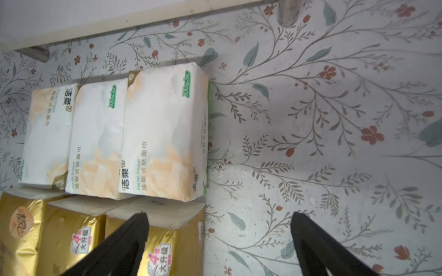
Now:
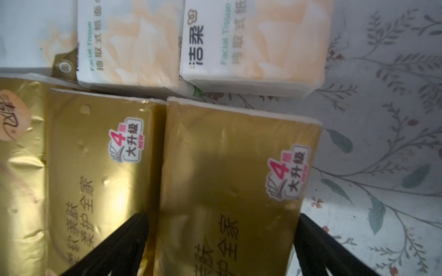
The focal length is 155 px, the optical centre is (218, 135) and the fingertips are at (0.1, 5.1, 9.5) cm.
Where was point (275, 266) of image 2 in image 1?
out of view
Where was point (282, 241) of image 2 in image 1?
out of view
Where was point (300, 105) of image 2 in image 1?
[209, 195]
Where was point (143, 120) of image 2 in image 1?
[91, 227]
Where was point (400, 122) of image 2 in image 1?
[271, 207]
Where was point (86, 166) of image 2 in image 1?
[58, 257]
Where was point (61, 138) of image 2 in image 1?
[48, 236]
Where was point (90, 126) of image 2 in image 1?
[63, 230]
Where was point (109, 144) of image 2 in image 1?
[71, 243]
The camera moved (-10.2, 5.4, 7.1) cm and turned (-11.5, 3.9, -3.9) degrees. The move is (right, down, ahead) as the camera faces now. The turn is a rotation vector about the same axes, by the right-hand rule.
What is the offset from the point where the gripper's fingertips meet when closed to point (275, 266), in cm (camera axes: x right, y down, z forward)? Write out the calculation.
Match in image 1: out of view, so can't triangulate
Estimated depth ≈ 7.8 cm
Right of the camera ≈ 2.9 cm
Down from the camera ≈ 6.2 cm
Offset = (right, down, depth) - fingertips = (2.9, 6.2, 7.8) - (0.1, 5.1, 9.5) = (2.8, 1.1, -1.7) cm
Between the fingers? maybe
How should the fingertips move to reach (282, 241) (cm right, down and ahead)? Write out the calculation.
Match in image 1: out of view, so can't triangulate
Estimated depth ≈ 7.6 cm
Right of the camera ≈ 3.2 cm
Down from the camera ≈ 4.9 cm
Offset = (right, down, depth) - fingertips = (3.2, 4.9, 7.6) - (0.1, 5.1, 9.5) = (3.1, -0.2, -1.9) cm
Between the fingers? maybe
